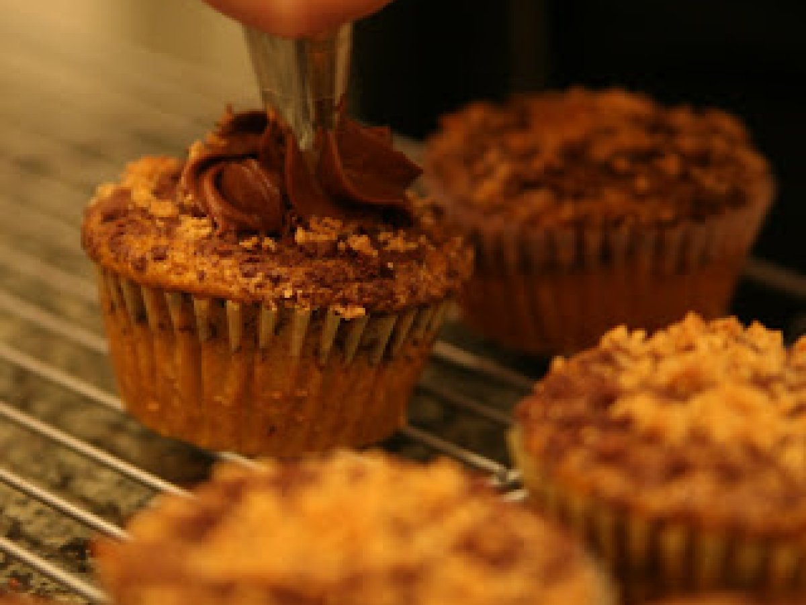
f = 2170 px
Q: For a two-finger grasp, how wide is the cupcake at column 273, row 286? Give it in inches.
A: ~2.7 inches
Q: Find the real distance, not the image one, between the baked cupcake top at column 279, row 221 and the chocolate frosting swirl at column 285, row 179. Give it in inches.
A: ~0.3 inches
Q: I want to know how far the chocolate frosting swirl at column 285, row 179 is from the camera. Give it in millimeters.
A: ~404 millimeters
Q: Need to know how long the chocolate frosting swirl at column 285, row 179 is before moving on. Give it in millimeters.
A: ~45 millimeters
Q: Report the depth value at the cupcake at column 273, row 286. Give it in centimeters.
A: ~39.8 centimeters
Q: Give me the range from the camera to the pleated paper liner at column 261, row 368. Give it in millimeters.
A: ~415 millimeters
